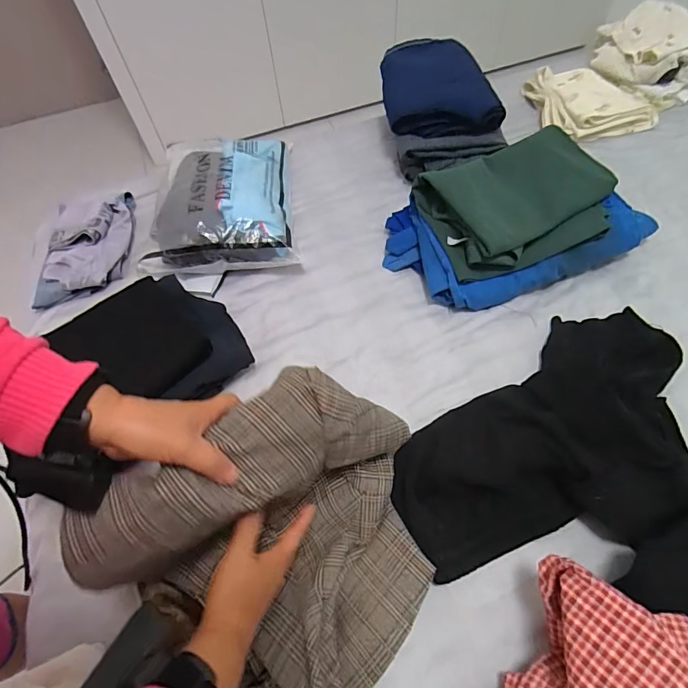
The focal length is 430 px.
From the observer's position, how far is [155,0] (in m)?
1.234

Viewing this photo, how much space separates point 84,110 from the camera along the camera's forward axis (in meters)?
1.859

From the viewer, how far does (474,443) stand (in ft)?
1.706

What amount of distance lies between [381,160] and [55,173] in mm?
1941

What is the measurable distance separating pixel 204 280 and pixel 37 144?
1946mm

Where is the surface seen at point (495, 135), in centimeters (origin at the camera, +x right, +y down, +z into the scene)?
(27.3, -37.9, 76.3)

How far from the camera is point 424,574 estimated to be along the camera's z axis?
0.458 metres

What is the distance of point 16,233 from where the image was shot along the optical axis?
2127 millimetres

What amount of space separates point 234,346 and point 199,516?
0.281 metres

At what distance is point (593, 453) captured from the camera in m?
0.466

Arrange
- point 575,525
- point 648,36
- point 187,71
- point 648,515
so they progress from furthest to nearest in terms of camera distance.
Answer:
point 187,71
point 648,36
point 575,525
point 648,515

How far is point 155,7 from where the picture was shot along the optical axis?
4.096 ft

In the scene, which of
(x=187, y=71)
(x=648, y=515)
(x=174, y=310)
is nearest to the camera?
(x=648, y=515)

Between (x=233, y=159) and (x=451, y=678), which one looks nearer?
(x=451, y=678)

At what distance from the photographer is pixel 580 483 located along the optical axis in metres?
0.469

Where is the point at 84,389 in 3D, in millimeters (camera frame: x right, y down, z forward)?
(-203, 34, 335)

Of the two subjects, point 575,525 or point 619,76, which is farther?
point 619,76

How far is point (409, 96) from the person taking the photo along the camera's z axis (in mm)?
854

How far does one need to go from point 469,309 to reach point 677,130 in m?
0.659

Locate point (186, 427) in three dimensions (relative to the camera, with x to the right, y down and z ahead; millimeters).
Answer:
(-131, 68, 359)

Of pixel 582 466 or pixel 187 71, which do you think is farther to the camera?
pixel 187 71

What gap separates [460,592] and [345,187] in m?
0.670

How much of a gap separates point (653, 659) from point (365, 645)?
0.791 ft
